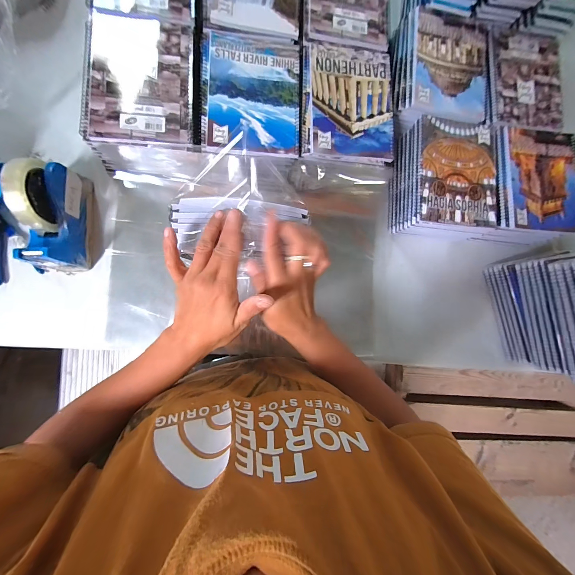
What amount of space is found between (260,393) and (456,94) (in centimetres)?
61.4

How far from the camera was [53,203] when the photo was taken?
379 mm

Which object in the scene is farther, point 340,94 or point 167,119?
point 340,94

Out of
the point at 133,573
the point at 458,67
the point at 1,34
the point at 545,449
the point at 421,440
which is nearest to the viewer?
the point at 133,573

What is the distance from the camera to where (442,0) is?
0.466 m

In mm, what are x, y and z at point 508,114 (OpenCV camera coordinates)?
(417, -327, 479)

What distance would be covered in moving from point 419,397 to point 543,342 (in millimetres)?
846

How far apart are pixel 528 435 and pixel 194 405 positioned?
164.4 centimetres

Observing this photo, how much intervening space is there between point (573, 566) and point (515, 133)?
2.073 m

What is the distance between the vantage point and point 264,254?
0.272 metres

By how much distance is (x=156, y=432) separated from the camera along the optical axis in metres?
0.217

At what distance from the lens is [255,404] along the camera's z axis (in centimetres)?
25.4

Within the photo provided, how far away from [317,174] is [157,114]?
27.5 cm

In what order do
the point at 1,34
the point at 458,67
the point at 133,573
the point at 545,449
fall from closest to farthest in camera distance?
1. the point at 133,573
2. the point at 1,34
3. the point at 458,67
4. the point at 545,449

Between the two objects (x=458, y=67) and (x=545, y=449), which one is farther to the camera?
(x=545, y=449)

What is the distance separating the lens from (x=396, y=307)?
512 millimetres

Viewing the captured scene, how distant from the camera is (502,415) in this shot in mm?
1180

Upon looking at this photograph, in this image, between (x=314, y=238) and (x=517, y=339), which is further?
(x=517, y=339)

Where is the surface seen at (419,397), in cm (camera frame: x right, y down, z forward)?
(61.2, 50.8, 117.9)

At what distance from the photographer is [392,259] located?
526mm

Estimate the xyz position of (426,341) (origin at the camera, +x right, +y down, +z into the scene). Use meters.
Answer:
(0.280, 0.108, 0.511)

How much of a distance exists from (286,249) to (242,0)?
0.468 m

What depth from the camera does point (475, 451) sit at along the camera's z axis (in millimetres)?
1163
